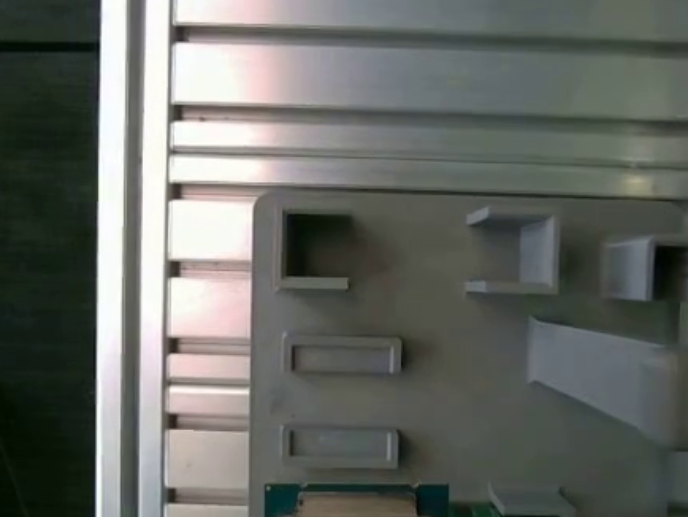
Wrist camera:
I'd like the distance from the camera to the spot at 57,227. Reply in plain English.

The camera depth at the spot at 57,227 is 45.7 inches.

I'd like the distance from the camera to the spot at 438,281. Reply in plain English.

The camera depth at the spot at 438,281 is 12.6 inches.

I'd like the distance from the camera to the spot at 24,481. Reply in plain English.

The camera depth at the spot at 24,481 is 44.5 inches.

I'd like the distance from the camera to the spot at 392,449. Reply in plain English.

The camera depth at the spot at 392,449 is 12.1 inches.

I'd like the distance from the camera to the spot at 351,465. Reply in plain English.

The camera depth at the spot at 351,465 is 12.0 inches.

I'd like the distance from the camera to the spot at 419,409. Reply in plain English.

The camera depth at the spot at 419,409 is 12.5 inches.

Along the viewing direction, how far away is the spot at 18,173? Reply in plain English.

The spot at 18,173 is at a depth of 45.8 inches.

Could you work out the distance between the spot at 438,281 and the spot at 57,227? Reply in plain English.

The straight-line distance between the spot at 438,281 and the spot at 57,227 is 40.3 inches.

